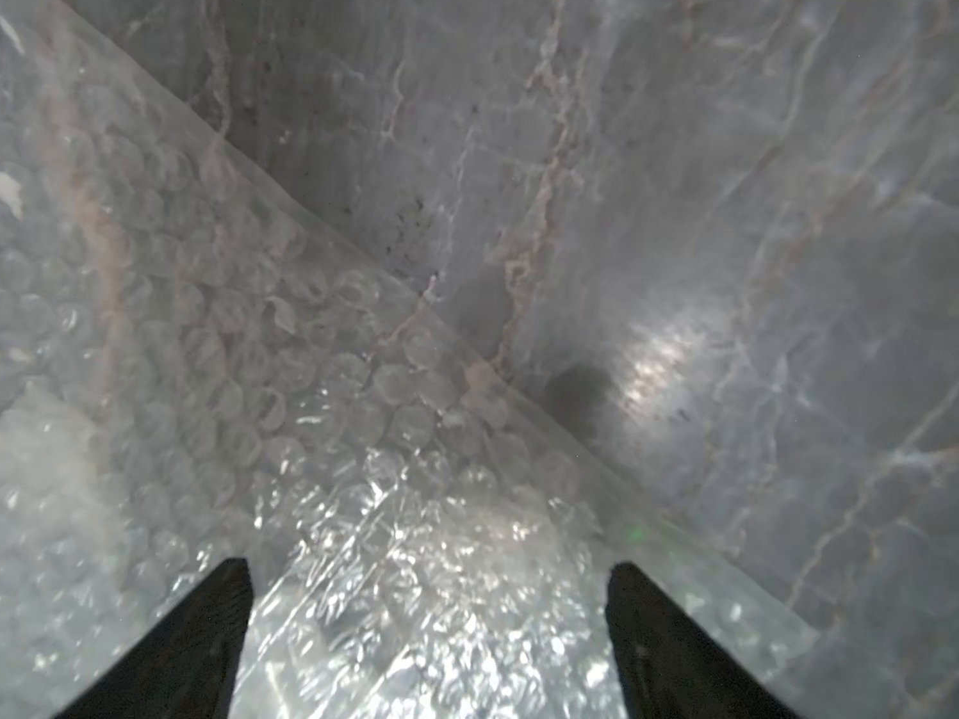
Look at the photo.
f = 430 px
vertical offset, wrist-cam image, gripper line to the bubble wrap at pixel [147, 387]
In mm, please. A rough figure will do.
29 millimetres up
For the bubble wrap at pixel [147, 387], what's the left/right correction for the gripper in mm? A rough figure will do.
74 millimetres left
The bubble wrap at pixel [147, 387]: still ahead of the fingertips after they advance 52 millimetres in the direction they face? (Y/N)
N
